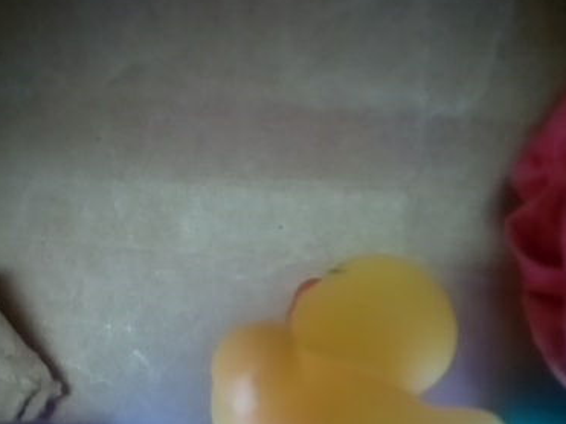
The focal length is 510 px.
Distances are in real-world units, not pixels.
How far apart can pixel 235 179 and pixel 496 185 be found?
0.120 ft

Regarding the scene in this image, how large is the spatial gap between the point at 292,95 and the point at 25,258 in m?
0.046

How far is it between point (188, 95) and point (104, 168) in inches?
0.65

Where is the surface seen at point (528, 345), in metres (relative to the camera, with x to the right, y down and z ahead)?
(0.035, 0.018, 0.069)

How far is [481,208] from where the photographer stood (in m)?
0.072

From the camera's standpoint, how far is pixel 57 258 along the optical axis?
7.3 cm

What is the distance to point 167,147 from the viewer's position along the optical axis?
0.237 ft

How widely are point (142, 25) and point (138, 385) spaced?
49 mm

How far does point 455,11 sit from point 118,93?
45mm

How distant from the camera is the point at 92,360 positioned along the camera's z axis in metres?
0.069

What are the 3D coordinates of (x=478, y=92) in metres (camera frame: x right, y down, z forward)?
(0.025, -0.016, 0.068)

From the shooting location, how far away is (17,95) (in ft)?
0.236

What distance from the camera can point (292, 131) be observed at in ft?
0.233

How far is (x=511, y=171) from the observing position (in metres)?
0.071

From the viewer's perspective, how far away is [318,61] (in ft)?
0.223

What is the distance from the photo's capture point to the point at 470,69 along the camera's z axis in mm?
67

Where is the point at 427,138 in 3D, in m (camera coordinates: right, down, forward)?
(0.020, -0.010, 0.070)
